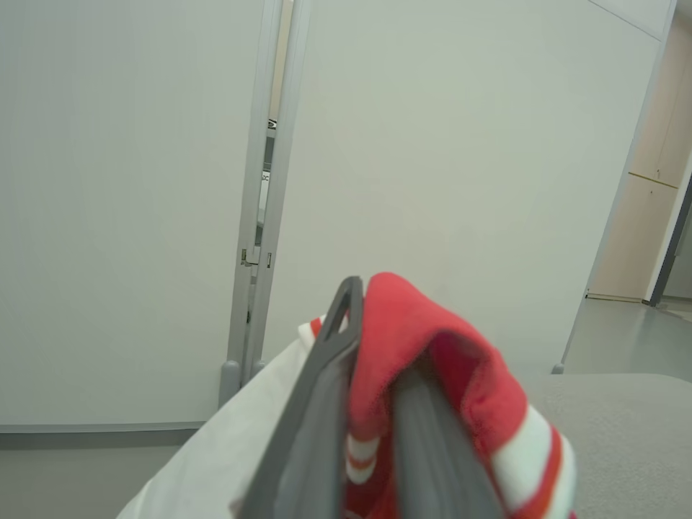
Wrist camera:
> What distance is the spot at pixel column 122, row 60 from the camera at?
633mm from the camera.
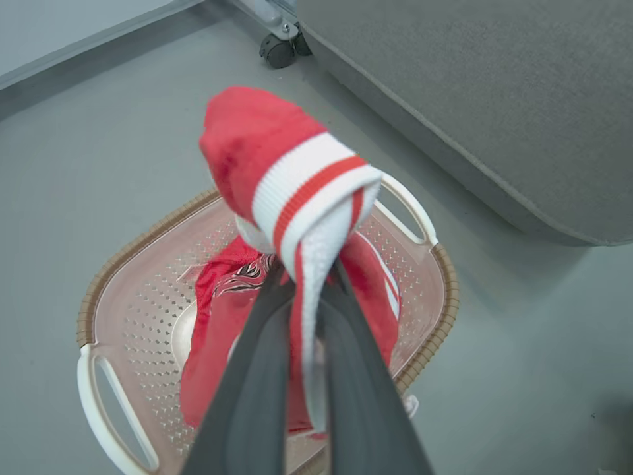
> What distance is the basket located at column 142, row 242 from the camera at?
286mm from the camera.
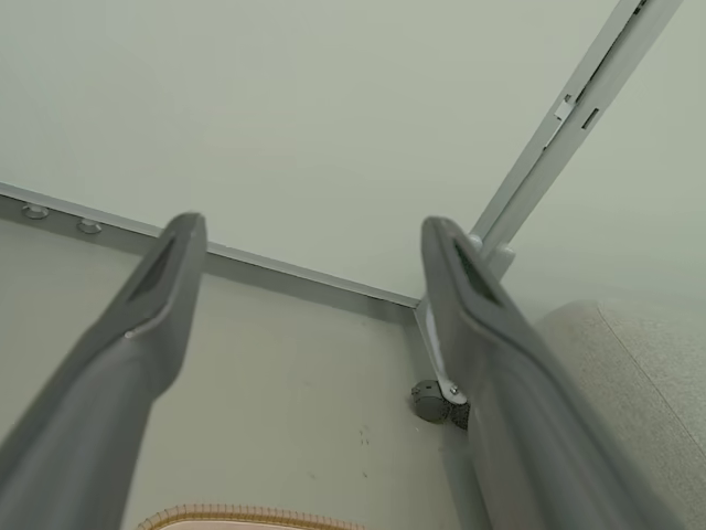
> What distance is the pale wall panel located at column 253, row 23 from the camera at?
663mm from the camera.
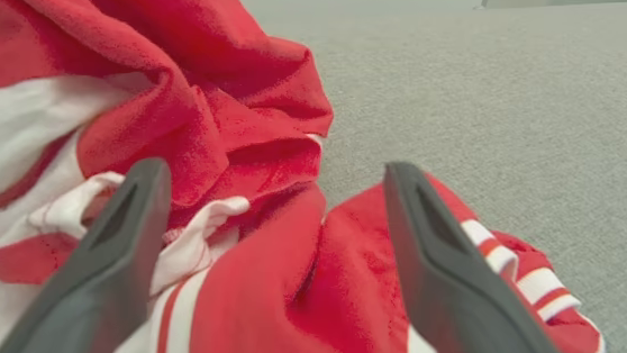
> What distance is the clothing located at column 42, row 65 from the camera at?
147mm from the camera.
